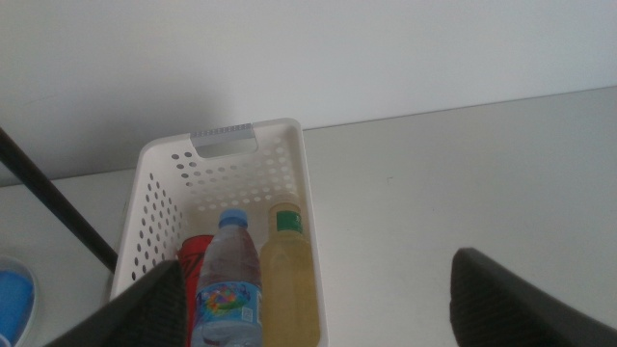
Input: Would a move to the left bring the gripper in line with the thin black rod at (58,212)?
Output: Yes.
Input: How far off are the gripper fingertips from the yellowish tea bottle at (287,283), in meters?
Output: ~0.319 m.
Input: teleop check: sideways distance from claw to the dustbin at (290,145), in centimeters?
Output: 2.4 cm left.
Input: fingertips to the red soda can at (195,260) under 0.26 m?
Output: No.
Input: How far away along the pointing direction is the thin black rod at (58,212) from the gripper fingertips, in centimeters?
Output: ~30.2 cm.
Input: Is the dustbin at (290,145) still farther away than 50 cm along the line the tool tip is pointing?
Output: No.
